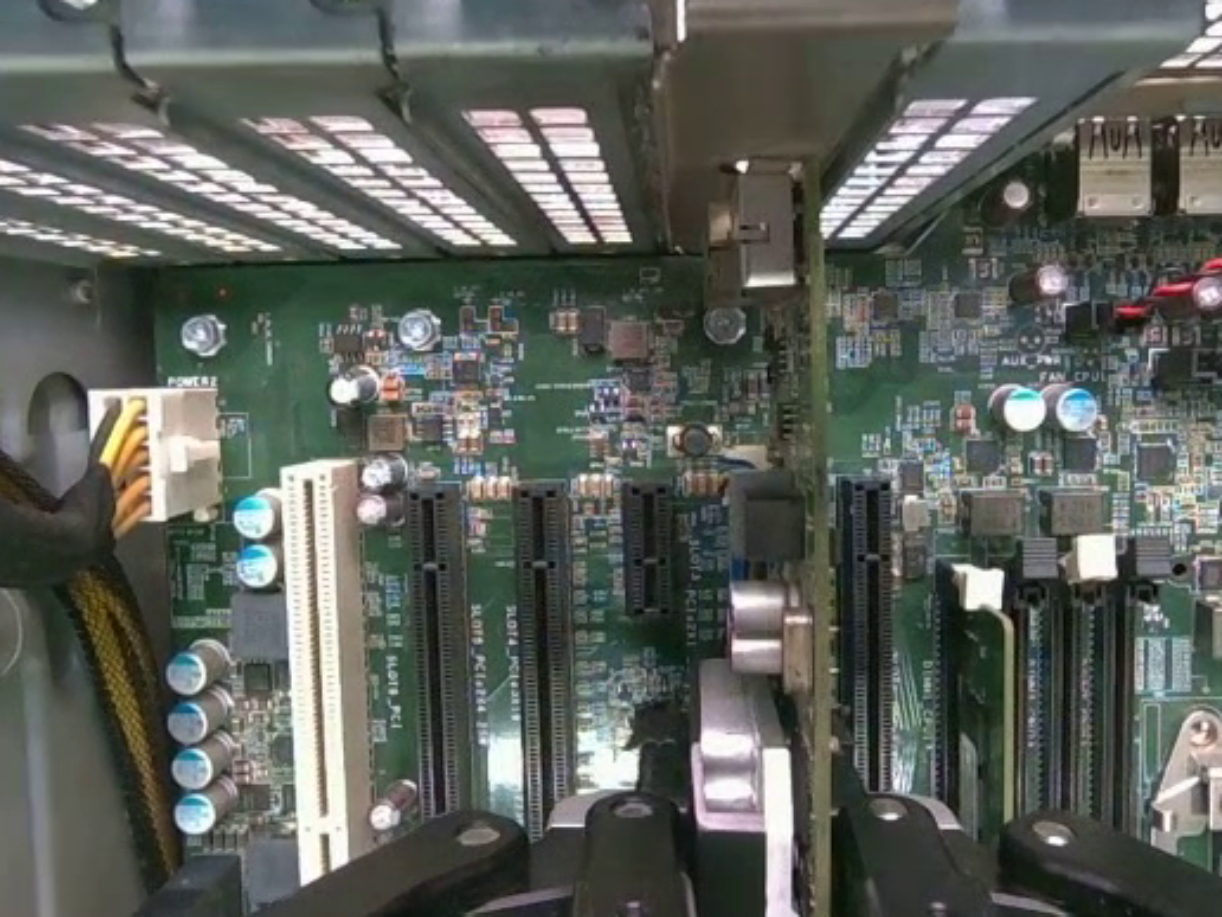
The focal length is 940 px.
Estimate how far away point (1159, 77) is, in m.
0.142
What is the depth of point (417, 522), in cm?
17.6
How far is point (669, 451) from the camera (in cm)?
18.1
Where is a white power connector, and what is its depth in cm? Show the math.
Location: (181, 413)
Opposite edges: (152, 389), (159, 519)
Size in pixels = √((159 − 152)² + (519 − 389)²) = 130 px
Physical size ≈ 2.2 cm
Depth = focal length × physical size ÷ size in pixels = 940 × 2.2 ÷ 130 = 15.9 cm
